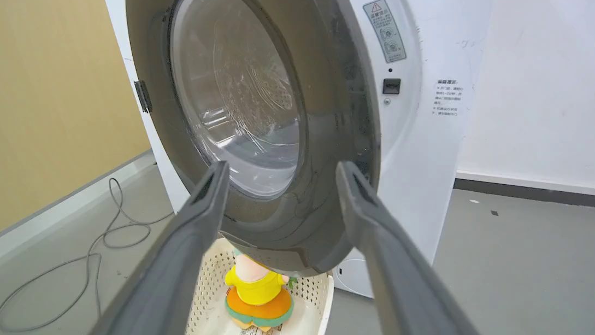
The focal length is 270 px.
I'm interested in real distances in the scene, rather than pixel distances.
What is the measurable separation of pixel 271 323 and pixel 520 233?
0.722m

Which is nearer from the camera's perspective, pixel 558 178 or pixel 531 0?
pixel 531 0

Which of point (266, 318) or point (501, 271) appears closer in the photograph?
point (266, 318)

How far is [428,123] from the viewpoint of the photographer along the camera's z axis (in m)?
0.376

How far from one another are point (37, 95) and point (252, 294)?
0.946 metres

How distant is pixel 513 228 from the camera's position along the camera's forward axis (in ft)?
2.609

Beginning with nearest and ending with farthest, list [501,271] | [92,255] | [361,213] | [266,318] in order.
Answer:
[361,213] → [266,318] → [501,271] → [92,255]

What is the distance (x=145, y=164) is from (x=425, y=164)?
1242 millimetres

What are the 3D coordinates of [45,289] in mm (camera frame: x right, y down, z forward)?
(-703, 345, 684)

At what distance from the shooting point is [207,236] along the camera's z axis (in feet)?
0.277

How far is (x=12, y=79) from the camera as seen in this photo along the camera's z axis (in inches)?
28.43

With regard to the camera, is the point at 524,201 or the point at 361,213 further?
the point at 524,201

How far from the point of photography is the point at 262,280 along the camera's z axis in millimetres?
539

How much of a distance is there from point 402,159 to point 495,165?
64.4 centimetres

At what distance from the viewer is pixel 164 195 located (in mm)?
1049

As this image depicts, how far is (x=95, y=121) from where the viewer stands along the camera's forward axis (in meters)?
0.981

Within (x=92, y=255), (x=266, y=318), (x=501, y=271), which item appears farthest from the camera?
(x=92, y=255)

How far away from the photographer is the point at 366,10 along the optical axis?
1.135 feet

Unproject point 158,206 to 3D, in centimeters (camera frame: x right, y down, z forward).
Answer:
(-52.8, 15.1, 98.8)

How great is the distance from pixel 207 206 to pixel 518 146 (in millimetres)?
1003

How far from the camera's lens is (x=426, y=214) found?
0.450 metres

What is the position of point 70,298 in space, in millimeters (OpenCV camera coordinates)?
(-603, 350, 664)

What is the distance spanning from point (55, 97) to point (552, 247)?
1.583m
